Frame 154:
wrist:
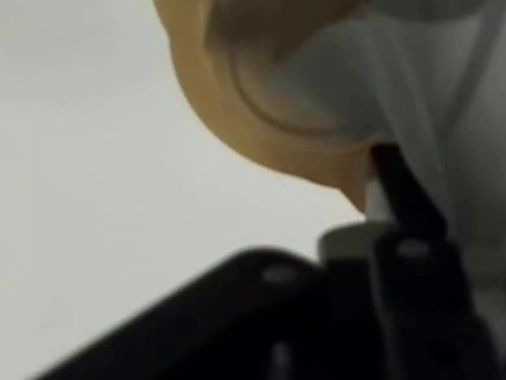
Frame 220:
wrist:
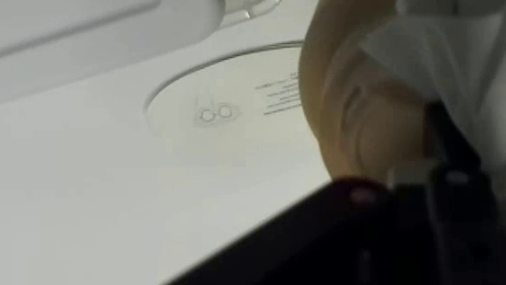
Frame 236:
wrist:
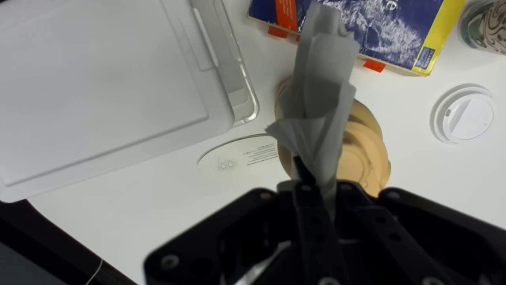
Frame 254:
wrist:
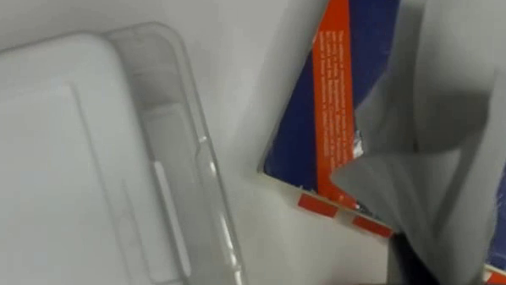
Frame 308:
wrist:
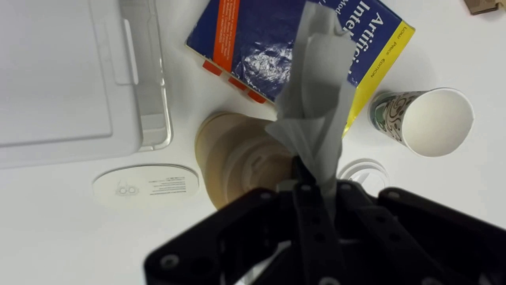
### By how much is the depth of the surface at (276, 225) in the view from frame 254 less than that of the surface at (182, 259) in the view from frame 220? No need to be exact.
110 mm

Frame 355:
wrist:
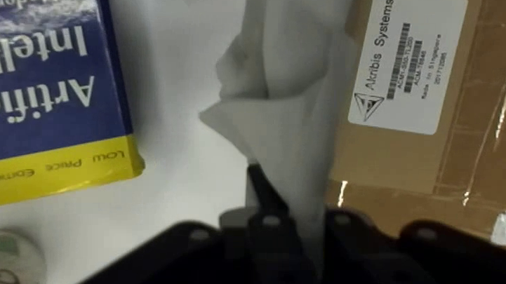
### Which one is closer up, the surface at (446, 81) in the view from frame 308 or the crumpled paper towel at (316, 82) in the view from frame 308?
The crumpled paper towel at (316, 82) in the view from frame 308

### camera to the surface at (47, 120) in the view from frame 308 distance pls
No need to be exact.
280 mm

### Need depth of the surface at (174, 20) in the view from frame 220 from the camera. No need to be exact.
312 mm

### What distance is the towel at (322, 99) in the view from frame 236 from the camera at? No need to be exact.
143 mm

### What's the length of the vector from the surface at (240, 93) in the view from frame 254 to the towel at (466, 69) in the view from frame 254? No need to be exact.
295 mm

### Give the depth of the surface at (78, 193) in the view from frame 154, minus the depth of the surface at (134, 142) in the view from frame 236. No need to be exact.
167 mm

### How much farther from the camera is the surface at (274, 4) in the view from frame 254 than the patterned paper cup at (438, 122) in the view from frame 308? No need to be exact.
76 mm

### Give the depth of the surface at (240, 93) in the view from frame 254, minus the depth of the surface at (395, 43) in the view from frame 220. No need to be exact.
279 mm

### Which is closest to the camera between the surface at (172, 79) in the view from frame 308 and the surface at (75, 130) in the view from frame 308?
The surface at (75, 130) in the view from frame 308

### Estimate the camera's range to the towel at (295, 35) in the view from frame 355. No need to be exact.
146 mm

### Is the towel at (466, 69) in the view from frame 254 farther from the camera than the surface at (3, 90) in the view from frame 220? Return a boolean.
False

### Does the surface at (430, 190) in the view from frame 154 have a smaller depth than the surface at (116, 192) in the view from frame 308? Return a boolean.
True

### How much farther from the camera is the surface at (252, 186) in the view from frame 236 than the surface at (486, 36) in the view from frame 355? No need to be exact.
182 mm

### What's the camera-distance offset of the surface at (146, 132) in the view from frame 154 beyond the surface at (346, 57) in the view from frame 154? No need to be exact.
327 mm

